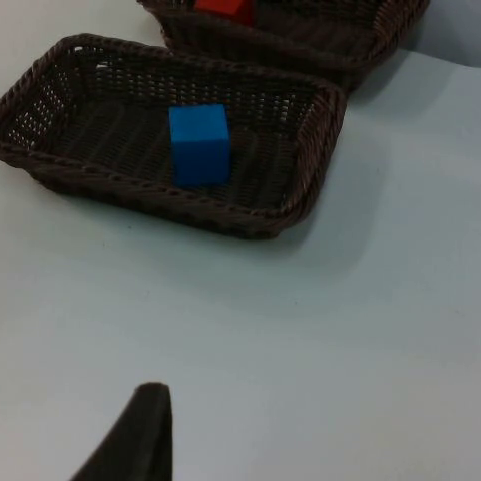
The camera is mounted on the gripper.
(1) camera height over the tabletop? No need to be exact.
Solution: Roughly 379 millimeters
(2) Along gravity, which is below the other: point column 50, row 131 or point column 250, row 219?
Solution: Point column 50, row 131
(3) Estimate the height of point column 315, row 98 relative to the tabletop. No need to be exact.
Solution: Roughly 51 millimeters
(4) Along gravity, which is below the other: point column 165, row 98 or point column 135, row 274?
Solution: Point column 135, row 274
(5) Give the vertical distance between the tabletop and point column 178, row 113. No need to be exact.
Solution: Roughly 63 millimeters
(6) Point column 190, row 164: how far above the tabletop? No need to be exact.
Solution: Roughly 36 millimeters
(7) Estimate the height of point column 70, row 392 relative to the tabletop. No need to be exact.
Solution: Roughly 0 millimeters
